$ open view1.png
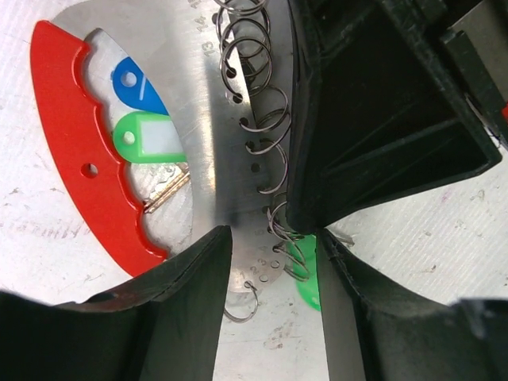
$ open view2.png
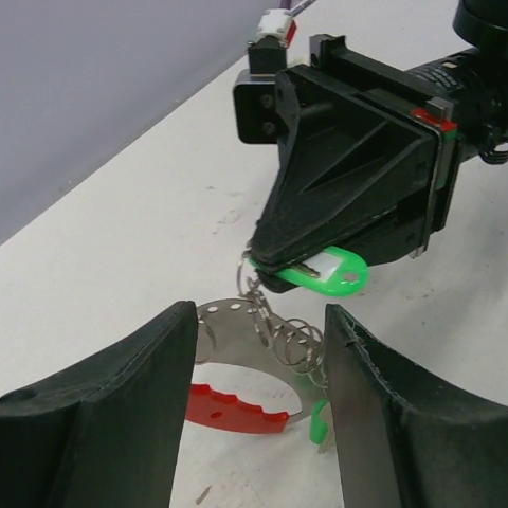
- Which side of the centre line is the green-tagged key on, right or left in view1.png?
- Left.
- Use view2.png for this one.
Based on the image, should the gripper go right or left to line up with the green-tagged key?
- Right.
